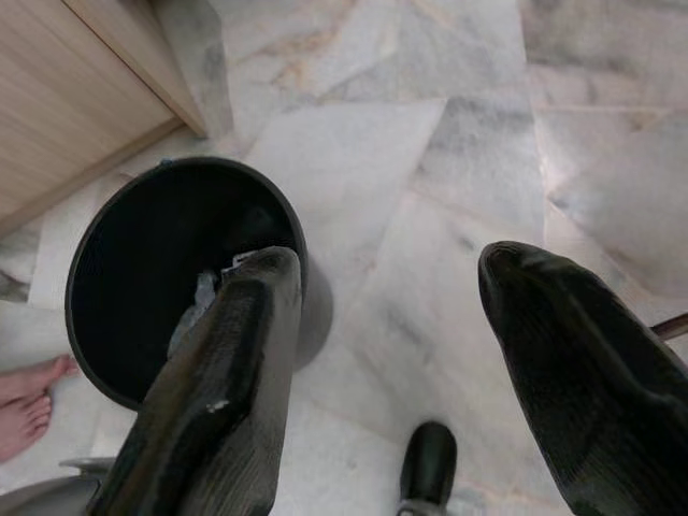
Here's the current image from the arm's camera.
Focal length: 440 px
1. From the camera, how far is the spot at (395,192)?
30.2 inches
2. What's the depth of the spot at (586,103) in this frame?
29.3 inches
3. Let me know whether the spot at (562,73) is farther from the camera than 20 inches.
yes
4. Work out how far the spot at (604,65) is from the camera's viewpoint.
29.7 inches
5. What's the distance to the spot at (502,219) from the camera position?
28.4 inches
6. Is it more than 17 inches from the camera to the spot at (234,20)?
yes
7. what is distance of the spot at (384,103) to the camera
32.2 inches
